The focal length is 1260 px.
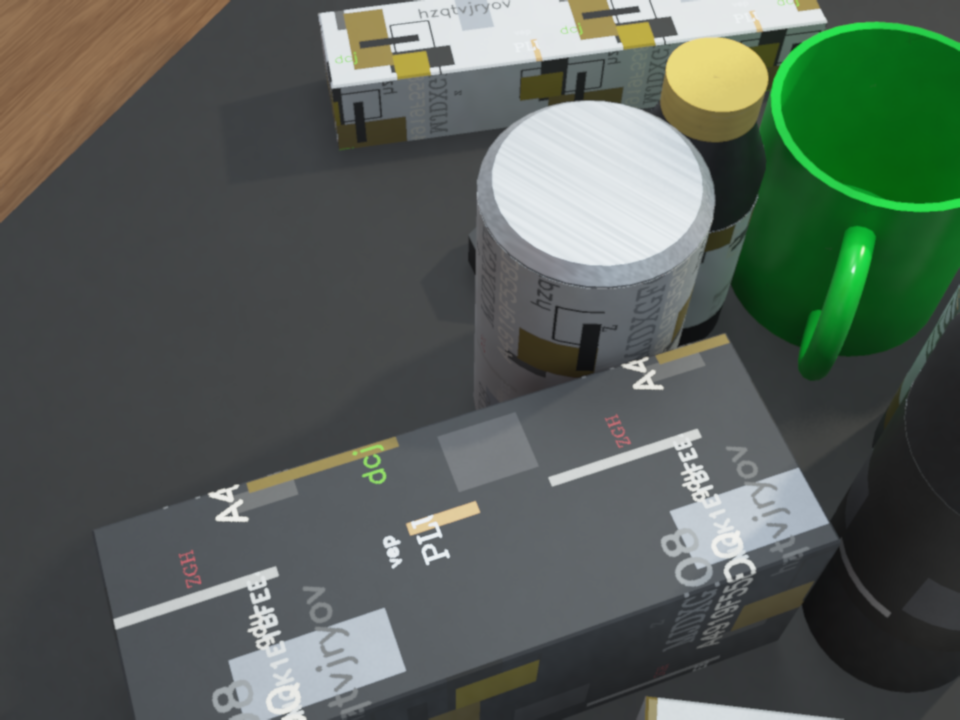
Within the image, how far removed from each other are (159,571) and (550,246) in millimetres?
134

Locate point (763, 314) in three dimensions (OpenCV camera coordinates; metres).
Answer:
(0.104, -0.017, 0.463)

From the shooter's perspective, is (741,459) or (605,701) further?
(605,701)

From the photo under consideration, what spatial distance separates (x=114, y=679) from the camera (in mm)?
396

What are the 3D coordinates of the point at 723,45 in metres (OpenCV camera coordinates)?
(0.073, -0.094, 0.378)

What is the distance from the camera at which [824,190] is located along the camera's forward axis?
39.7cm

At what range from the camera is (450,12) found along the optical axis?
500 millimetres

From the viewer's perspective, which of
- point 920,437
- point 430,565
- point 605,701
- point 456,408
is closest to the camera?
point 920,437

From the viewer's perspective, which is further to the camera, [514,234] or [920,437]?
[514,234]

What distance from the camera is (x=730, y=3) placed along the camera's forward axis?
19.87 inches

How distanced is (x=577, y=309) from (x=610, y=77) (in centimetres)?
19.0

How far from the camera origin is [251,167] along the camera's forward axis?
0.505 meters

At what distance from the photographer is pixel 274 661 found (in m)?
0.317

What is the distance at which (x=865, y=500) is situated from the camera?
0.346 meters

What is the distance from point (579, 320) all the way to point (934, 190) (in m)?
0.195

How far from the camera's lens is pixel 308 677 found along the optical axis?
12.41 inches

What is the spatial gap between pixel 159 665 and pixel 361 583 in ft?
0.178

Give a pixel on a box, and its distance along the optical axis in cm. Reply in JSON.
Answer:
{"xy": [480, 559], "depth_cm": 33.2}
